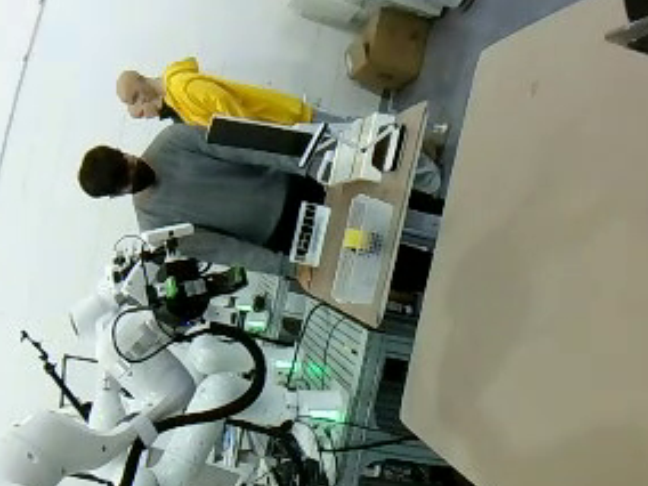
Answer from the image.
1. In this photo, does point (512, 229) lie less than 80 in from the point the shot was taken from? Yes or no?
Yes.
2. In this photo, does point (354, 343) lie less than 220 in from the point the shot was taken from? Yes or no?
Yes.
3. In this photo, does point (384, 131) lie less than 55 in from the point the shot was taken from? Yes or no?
No.
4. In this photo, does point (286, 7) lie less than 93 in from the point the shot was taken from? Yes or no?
No.
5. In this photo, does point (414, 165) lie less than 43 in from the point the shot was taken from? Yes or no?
No.
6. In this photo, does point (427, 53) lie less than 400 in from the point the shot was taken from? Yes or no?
Yes.
